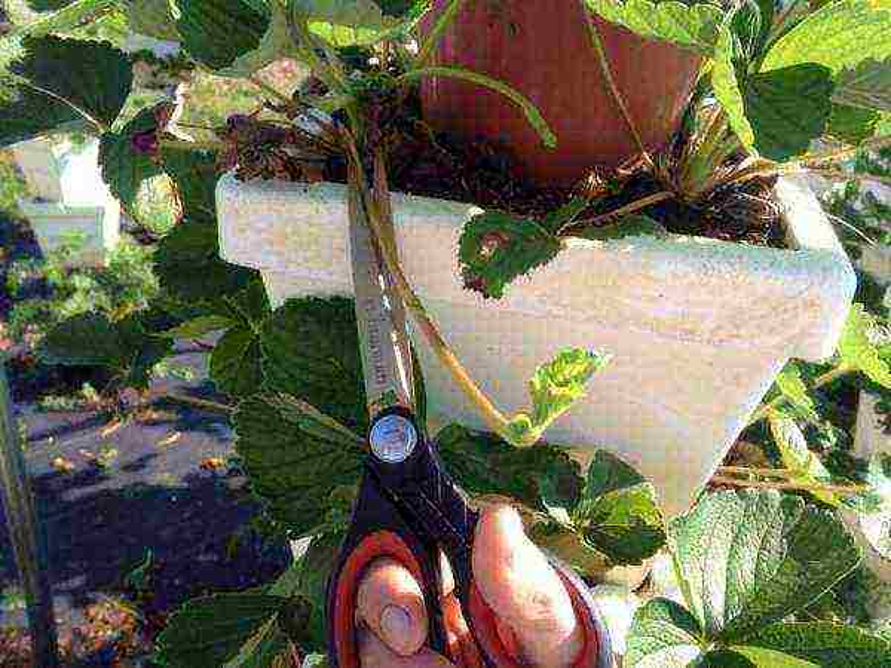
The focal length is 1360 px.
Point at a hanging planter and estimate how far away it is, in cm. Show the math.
Pixel: (618, 308)
Endpoints: (222, 245), (832, 352)
Apparent size = √((832 − 222)² + (352 − 245)²) = 619 px
Real size ≈ 25.0 cm
Depth = focal length × real size / apparent size = 1360 × 25.0 / 619 = 54.9 cm
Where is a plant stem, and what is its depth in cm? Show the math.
Pixel: (416, 302)
Endpoints: (345, 138), (496, 432)
Apparent size = √((496 − 345)² + (432 − 138)²) = 331 px
Real size ≈ 12.8 cm
Depth = focal length × real size / apparent size = 1360 × 12.8 / 331 = 52.6 cm
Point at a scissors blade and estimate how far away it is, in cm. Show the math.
Pixel: (376, 318)
Endpoints: (352, 187), (394, 404)
Apparent size = √((394 − 352)² + (404 − 187)²) = 221 px
Real size ≈ 8.5 cm
Depth = focal length × real size / apparent size = 1360 × 8.5 / 221 = 52.3 cm
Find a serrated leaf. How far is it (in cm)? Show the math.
Pixel: (756, 558)
Endpoints: (677, 573), (853, 542)
Apparent size = √((853 − 677)² + (573 − 542)²) = 179 px
Real size ≈ 7.2 cm
Depth = focal length × real size / apparent size = 1360 × 7.2 / 179 = 54.7 cm
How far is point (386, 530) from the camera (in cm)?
50.9
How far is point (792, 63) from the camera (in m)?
0.49
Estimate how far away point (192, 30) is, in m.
0.50
